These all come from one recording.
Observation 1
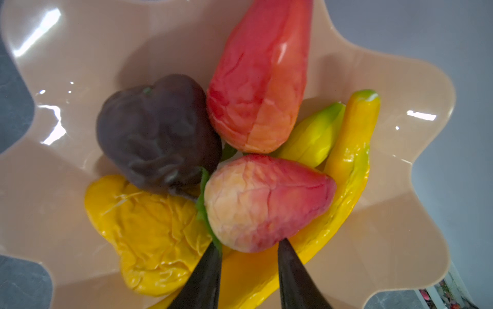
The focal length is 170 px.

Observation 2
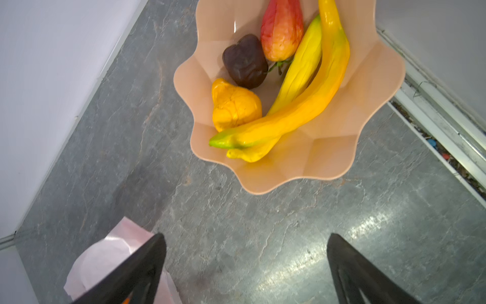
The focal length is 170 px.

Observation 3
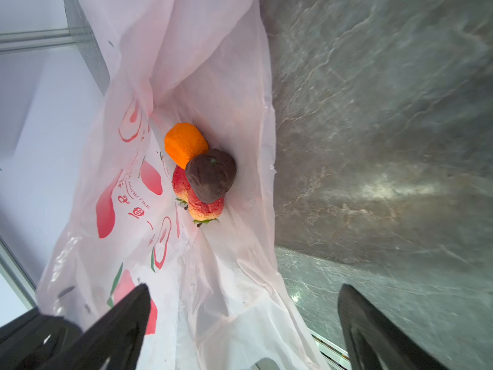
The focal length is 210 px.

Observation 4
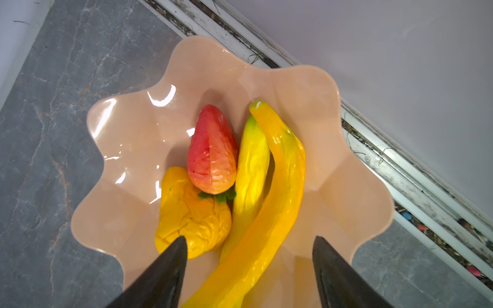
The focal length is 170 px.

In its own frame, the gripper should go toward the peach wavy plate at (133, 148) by 0.109 metres to the left and 0.012 metres up.
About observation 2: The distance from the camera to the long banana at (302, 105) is 0.196 metres.
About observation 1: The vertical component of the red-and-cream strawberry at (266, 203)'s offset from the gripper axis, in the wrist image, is 0.031 metres up.
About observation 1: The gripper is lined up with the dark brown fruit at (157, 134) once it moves 0.041 metres to the left and 0.058 metres up.
